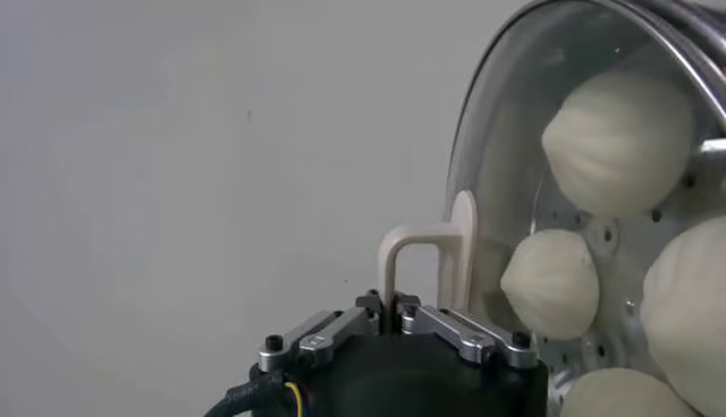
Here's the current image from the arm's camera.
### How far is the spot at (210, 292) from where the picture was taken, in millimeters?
Approximately 521mm

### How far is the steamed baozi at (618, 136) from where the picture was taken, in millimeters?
Approximately 180mm

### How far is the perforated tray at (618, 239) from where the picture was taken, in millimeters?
Approximately 226mm

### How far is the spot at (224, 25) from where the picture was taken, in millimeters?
Approximately 485mm

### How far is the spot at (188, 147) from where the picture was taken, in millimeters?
Approximately 502mm

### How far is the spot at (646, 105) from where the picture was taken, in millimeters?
Approximately 176mm

